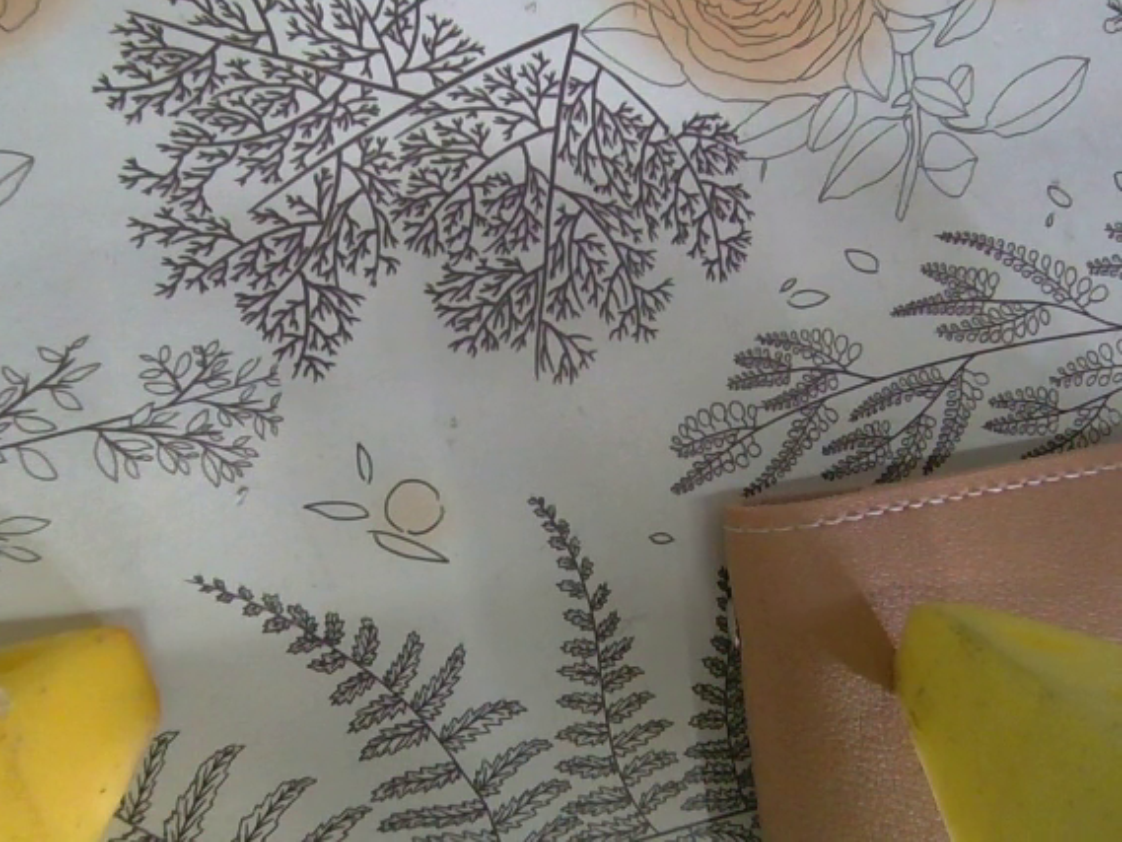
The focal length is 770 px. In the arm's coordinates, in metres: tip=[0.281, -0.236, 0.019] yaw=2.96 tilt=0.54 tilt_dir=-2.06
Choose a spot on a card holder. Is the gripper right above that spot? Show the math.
Card holder: pixel (829, 643)
Where the gripper would land: (503, 636)
Offset right in the image ≈ 0.040 m
Offset up in the image ≈ -0.001 m
Image right, in the arm's axes = (cos(yaw), sin(yaw)) = (cos(2.96), sin(2.96)) = (-0.984, 0.181)
Image up, in the arm's axes = (-sin(yaw), cos(yaw)) = (-0.181, -0.984)
Move = offset right × image right + offset up × image up = 0.040 × (-0.984, 0.181) + (-0.001) × (-0.181, -0.984) = (-0.039, 0.008) m
Goal = tip + move = (0.281, -0.236) + (-0.039, 0.008) = (0.242, -0.228) m
Length of the move = √((-0.039)² + 0.008²) = 0.040 m
Lined up (within 0.02 m)? 0.040 ≥ 0.02, so no
